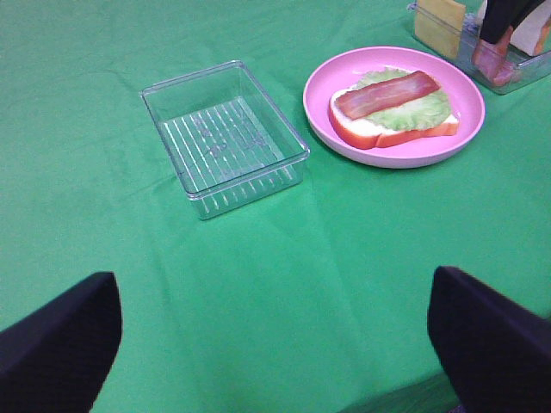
**Question:** With the camera at the origin and axes x right, y down, z forward, what are the coordinates of the sandwich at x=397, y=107 in centimeters?
**Answer:** (14.6, -9.5, 50.3)

**Question:** Give me the signed offset of the bacon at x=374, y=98 from the camera along each of the axes x right, y down, z forward, in centimeters.
**Answer:** (12.0, -10.6, 50.8)

